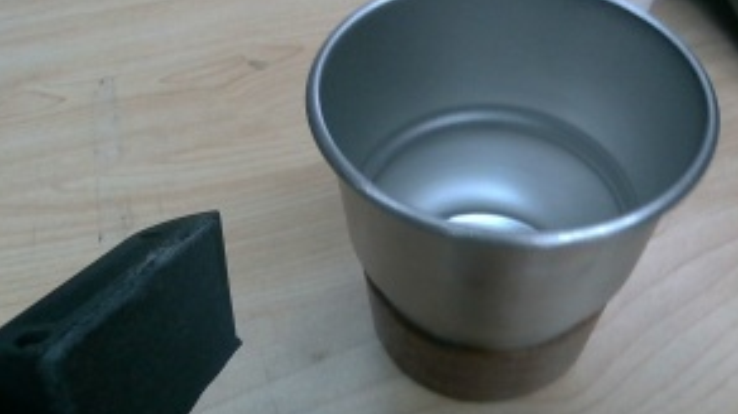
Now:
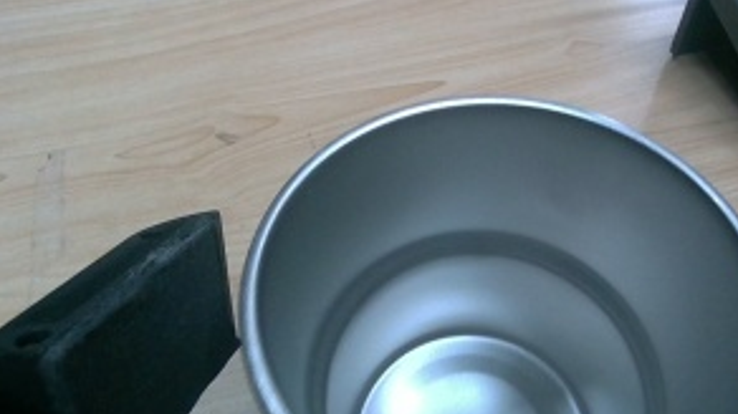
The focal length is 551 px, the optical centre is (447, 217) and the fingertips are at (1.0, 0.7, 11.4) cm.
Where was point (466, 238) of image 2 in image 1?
[472, 114]
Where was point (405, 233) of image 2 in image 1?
[421, 101]
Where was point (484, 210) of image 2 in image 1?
[486, 82]
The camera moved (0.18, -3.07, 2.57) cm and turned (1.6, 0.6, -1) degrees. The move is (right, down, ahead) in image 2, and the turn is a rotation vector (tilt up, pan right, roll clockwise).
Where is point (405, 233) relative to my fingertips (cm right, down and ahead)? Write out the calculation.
In image 1: (421, 101)
Lens distortion: small
With the camera's turn undone = (421, 101) rotated by (-1.6, -0.6, 1) degrees = (417, 116)
Parallax in y = 116 - 233 = -117 px
Pixels from centre = 116 - 217 = -101 px
Depth = (focal length * move down - pixels from centre * move ahead) / parallax = (551 * (-3.07) - (-101) * 2.57) / (-117) = (-1691.57 - (-259.57)) / (-117) = -1432 / (-117) = 12.2 cm
Right of the camera = (x - centre x) * depth / focal length = (405 - 447) * 12.2 / 551 = -0.9 cm
Down from the camera = (y - centre y) * depth / focal length = (233 - 217) * 12.2 / 551 = 0.4 cm
Offset = (right, down, depth) - fingertips = (-0.9, 0.4, 12.2) - (1.0, 0.7, 11.4) = (-1.9, -0.3, 0.8) cm
Between the fingers? maybe
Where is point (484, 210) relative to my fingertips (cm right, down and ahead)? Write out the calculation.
In image 1: (486, 82)
Lens distortion: small
With the camera's turn undone = (486, 82) rotated by (-1.6, -0.6, 1) degrees = (482, 99)
Parallax in y = 99 - 210 = -111 px
Pixels from centre = 99 - 217 = -118 px
Depth = (focal length * move down - pixels from centre * move ahead) / parallax = (551 * (-3.07) - (-118) * 2.57) / (-111) = (-1691.57 - (-303.26)) / (-111) = -1388.31 / (-111) = 12.5 cm
Right of the camera = (x - centre x) * depth / focal length = (484 - 447) * 12.5 / 551 = 0.8 cm
Down from the camera = (y - centre y) * depth / focal length = (210 - 217) * 12.5 / 551 = -0.2 cm
Offset = (right, down, depth) - fingertips = (0.8, -0.2, 12.5) - (1.0, 0.7, 11.4) = (-0.2, -0.9, 1.1) cm
Between the fingers? maybe
